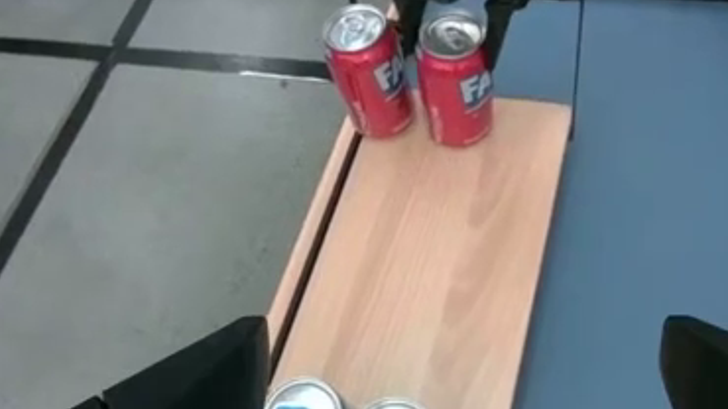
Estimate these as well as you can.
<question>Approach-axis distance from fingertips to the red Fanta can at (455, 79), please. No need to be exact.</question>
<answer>0.44 meters</answer>
